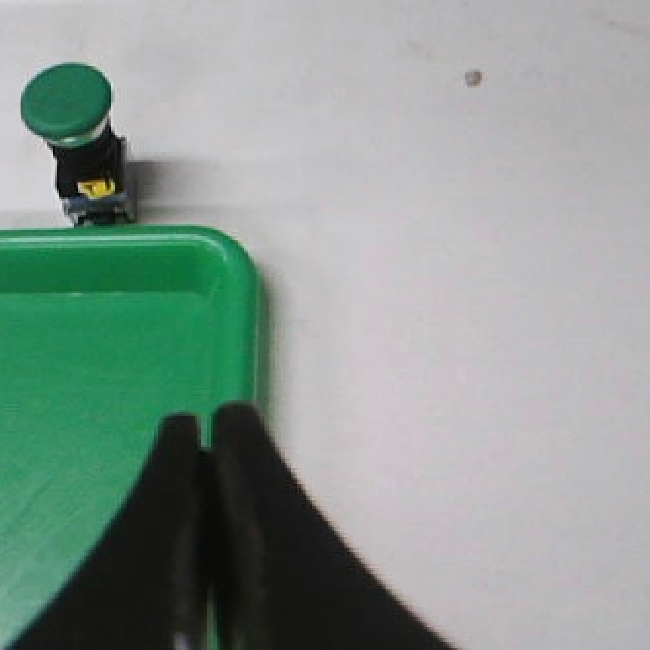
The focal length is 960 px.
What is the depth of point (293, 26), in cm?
50.1
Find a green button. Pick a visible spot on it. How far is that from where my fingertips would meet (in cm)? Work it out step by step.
Where the fingertips would meet: at (225, 485), depth ≈ 11.7 cm
Green button: at (65, 102), depth ≈ 39.0 cm
Forward = object depth - fingertip depth = 39.0 - 11.7 = 27.3 cm
Right of the fingertips ≈ -5.8 cm
Down from the fingertips ≈ -8.0 cm
Distance = √(forward² + right² + down²) = √(27.3² + (-5.8)² + (-8.0)²) = 29.0 cm
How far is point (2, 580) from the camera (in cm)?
36.7
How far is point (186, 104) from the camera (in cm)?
48.2
